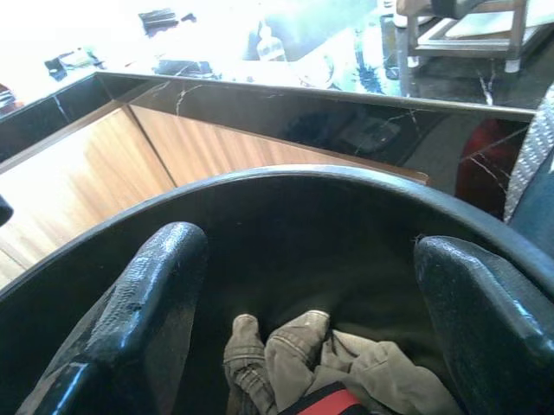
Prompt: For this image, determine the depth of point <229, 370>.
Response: 0.261 m.

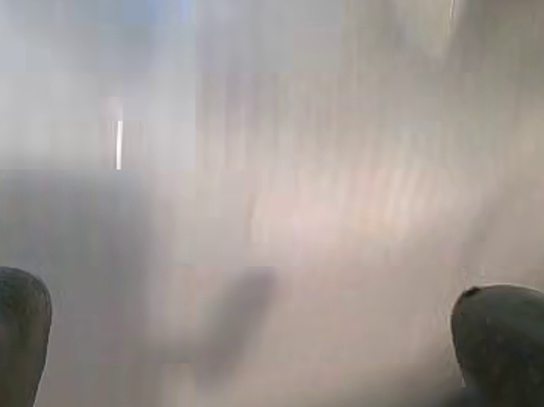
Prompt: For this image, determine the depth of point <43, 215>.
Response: 0.165 m.

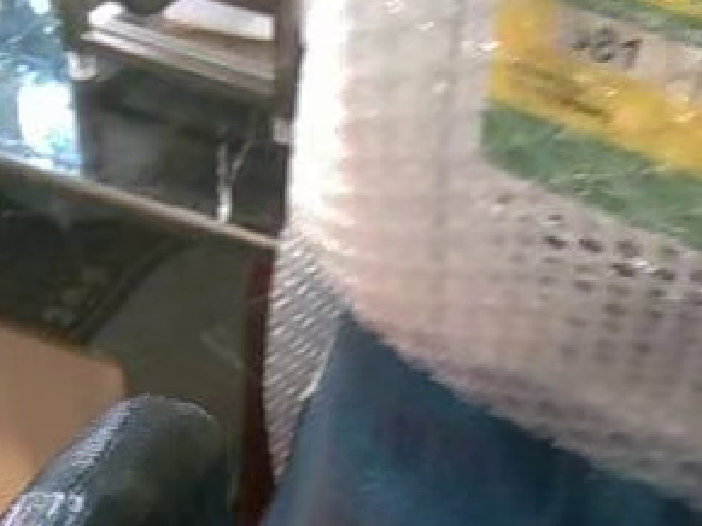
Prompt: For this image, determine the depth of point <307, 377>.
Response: 0.357 m.

